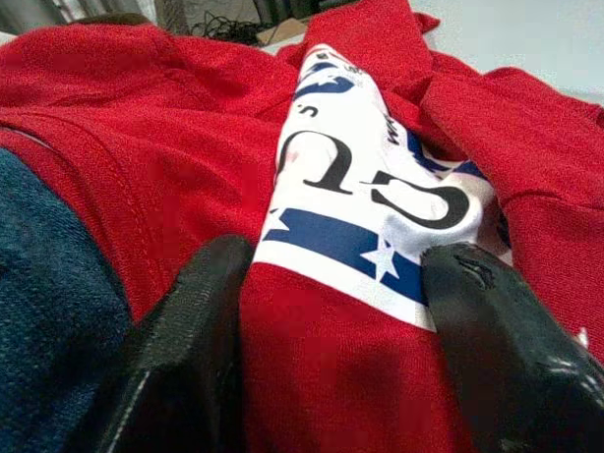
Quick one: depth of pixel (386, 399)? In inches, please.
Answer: 3.1
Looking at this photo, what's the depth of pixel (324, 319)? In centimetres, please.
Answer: 7.8
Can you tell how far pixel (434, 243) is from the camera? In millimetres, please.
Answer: 103
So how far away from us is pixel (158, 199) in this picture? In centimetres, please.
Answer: 9.7
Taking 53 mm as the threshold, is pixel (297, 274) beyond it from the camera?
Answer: yes
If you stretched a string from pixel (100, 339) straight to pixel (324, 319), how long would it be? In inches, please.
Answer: 1.6
